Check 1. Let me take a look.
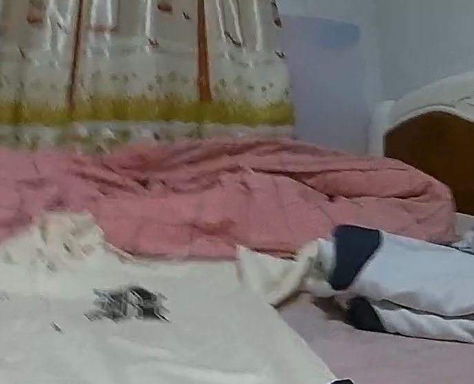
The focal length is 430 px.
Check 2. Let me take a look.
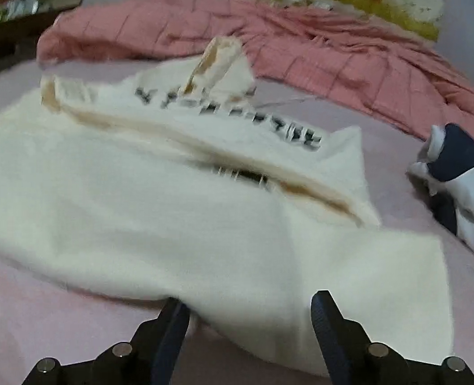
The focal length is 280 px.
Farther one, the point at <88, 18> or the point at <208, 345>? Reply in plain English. Between the point at <88, 18> and the point at <208, 345>, the object deeper in the scene is the point at <88, 18>.
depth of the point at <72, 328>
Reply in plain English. From the lens, the point at <72, 328> is about 4.6 inches away.
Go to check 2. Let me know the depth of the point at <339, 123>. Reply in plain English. The camera sees the point at <339, 123> at a depth of 19.8 inches.
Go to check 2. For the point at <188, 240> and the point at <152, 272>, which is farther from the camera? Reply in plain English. Of the two, the point at <188, 240> and the point at <152, 272>, the farther is the point at <188, 240>.
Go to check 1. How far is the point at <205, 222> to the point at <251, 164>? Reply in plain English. The point at <205, 222> and the point at <251, 164> are 11.1 inches apart.
